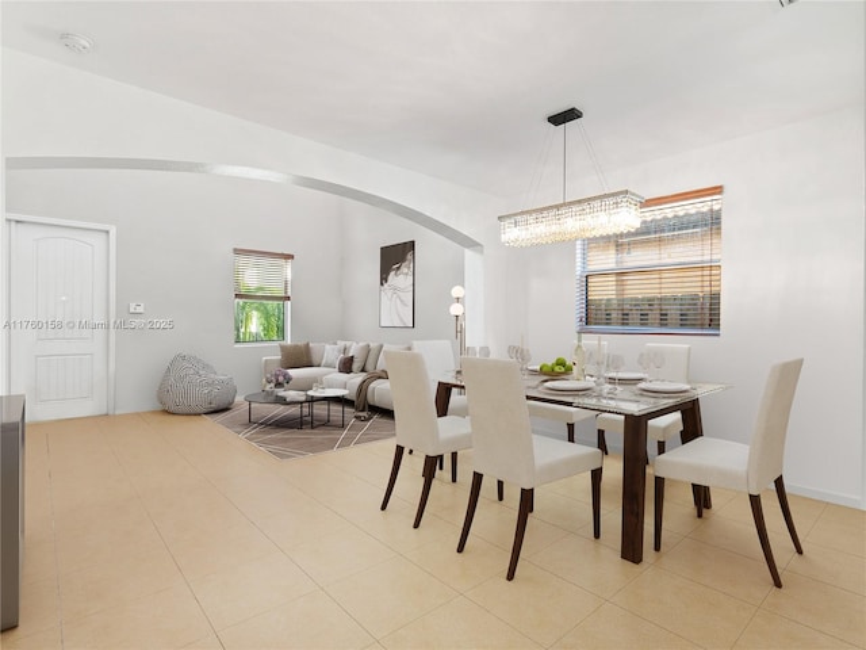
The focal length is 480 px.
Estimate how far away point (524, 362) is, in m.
3.30
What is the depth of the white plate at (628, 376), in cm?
318.0
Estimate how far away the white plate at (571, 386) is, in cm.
272.7
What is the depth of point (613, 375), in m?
2.83
